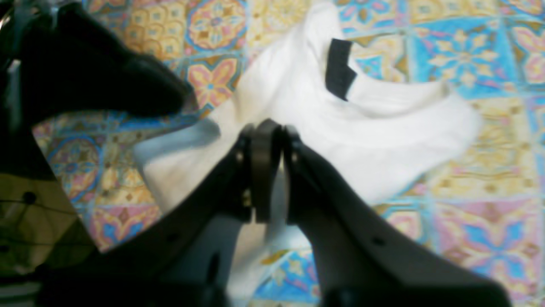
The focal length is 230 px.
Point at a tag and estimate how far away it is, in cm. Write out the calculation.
Position in the image: (338, 68)
Edges: (326, 68), (355, 71)
Apparent size = √((355 − 326)² + (71 − 68)²) = 29 px
Physical size ≈ 2.9 cm
Distance = focal length × physical size ÷ apparent size = 230 × 2.9 ÷ 29 = 23.0 cm
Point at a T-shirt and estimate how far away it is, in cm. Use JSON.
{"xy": [383, 127], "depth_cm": 21.9}
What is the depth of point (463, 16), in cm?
23.3
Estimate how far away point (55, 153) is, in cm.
30.4
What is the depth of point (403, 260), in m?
0.050
